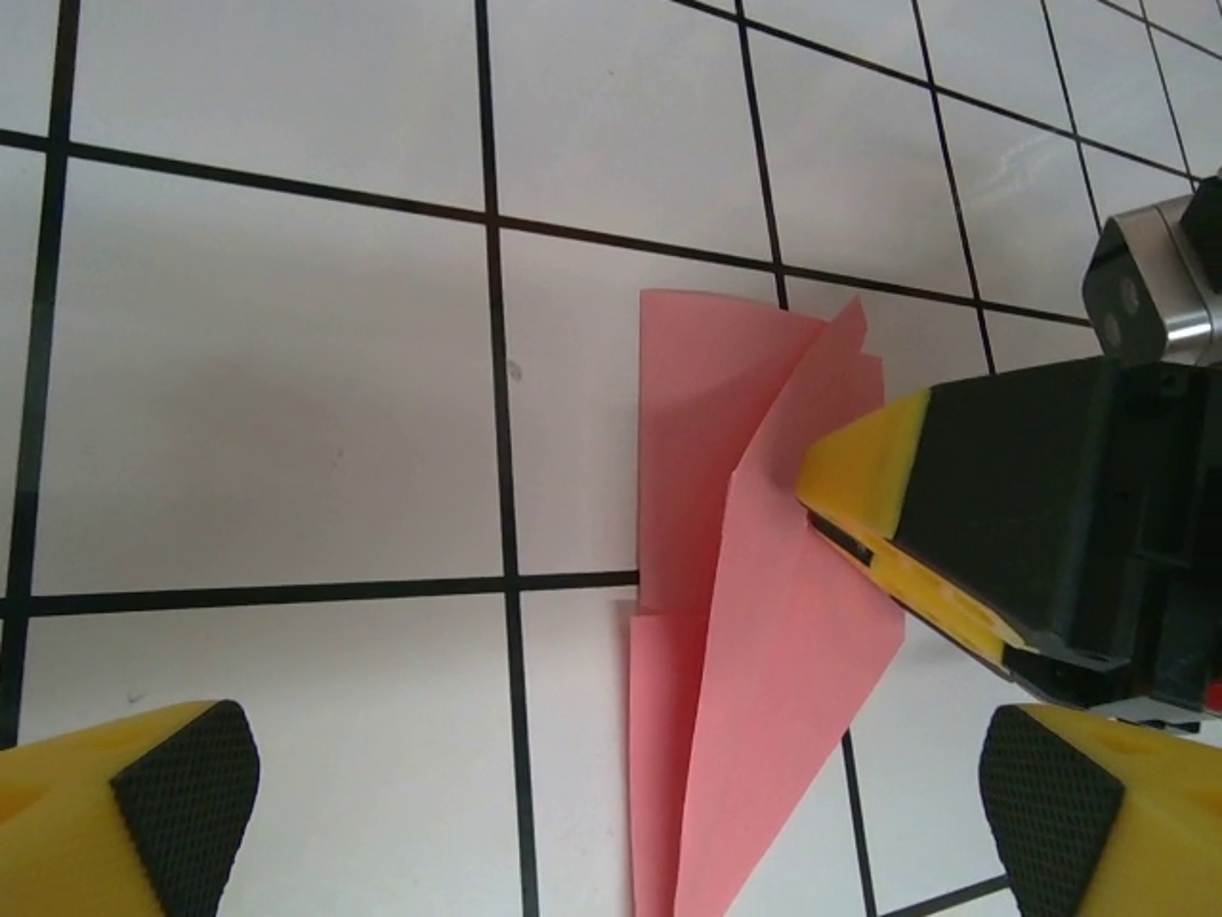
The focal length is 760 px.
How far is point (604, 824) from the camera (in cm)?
18.3
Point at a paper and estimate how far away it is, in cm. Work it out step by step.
Position in the image: (760, 640)
Opposite edges: (757, 861), (778, 309)
Span in pixels = sqrt((778 - 757)**2 + (861 - 309)**2) = 552 px
Physical span ~ 16.4 cm
Depth = focal length * physical span / span in pixels = 760 * 16.4 / 552 = 22.6 cm
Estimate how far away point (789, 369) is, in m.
0.24
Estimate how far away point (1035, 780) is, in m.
0.08
